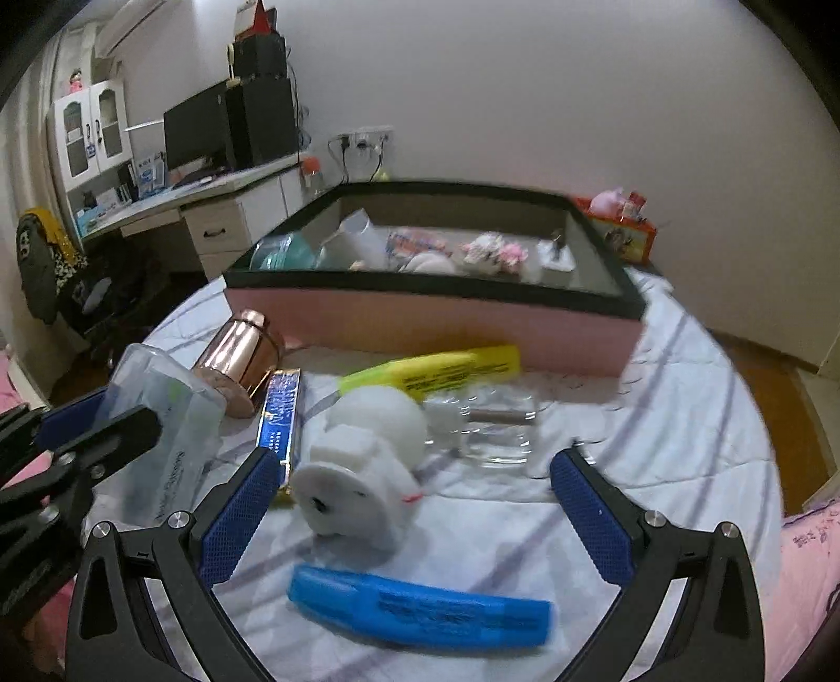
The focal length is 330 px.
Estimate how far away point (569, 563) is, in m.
0.106
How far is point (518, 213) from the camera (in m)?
0.326
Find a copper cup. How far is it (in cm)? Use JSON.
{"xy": [237, 362], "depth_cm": 16.1}
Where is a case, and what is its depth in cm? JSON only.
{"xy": [168, 420], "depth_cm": 10.5}
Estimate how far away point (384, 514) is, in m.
0.100
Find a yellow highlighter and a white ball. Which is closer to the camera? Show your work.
Yellow highlighter: pixel (436, 368), depth ≈ 17.0 cm
White ball: pixel (384, 415), depth ≈ 12.6 cm
Compare the depths: 12.6 < 17.0
Closer to the camera: white ball
